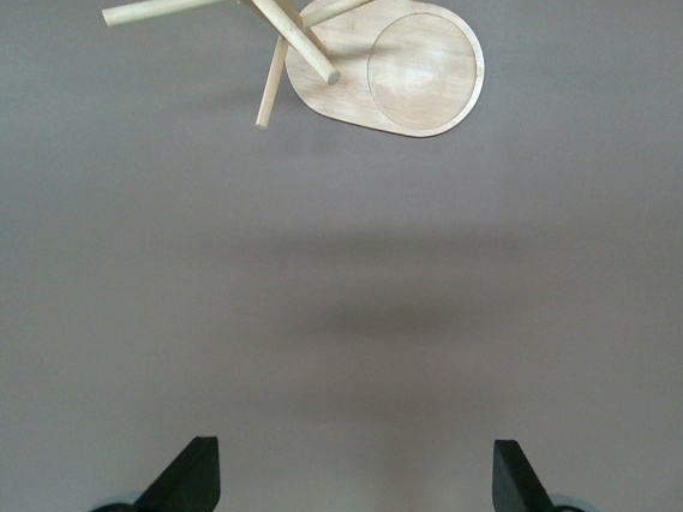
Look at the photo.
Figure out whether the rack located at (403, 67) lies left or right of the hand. right
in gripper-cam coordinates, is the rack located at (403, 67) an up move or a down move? up
